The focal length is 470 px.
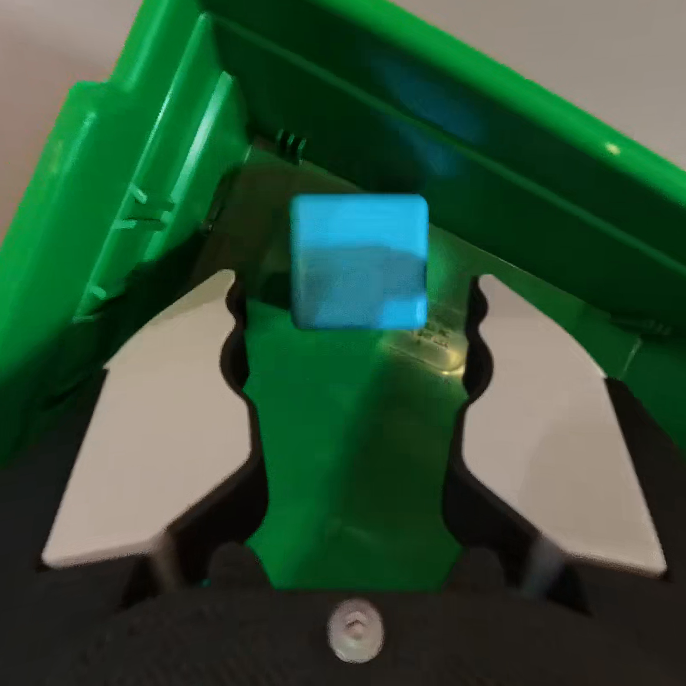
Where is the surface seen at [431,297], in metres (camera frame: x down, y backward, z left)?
(-0.020, -0.191, -0.037)

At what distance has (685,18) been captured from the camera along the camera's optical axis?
0.581 feet

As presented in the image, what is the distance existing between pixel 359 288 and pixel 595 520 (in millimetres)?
91

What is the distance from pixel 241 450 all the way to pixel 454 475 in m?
0.034

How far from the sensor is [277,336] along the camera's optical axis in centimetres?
18.8

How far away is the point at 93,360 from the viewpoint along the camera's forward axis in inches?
5.02

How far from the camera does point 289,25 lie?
0.087 m

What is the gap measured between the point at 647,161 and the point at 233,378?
0.093 meters

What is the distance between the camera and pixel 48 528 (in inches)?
2.66

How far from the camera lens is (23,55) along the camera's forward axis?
0.519 feet

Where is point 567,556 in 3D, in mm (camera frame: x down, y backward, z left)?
(27, -64, -30)

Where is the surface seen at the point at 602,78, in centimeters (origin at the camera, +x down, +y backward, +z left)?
(-10.8, -18.0, -10.5)

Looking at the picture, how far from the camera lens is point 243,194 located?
0.572 ft

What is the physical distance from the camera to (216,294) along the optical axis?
11.4 cm

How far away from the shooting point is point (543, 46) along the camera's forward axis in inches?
6.87
